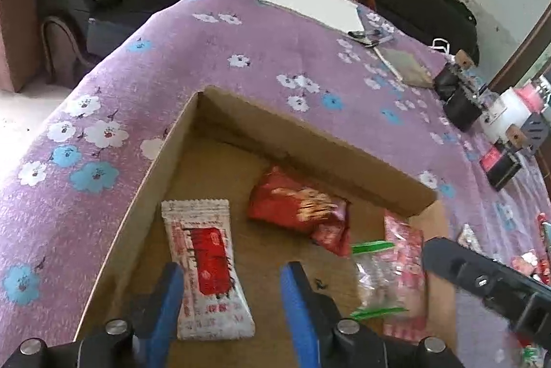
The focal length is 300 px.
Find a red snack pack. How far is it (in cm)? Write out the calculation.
Location: (283, 201)
Endpoints: (253, 187), (349, 228)
Size in the image = sqrt((349 - 253)^2 + (228 - 187)^2) = 104 px
Physical size ≈ 6.5 cm
Distance = focal length * physical size / size in the image = 300 * 6.5 / 104 = 18.8 cm
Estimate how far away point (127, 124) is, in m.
0.18
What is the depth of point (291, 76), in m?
0.27
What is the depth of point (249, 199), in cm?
18.3
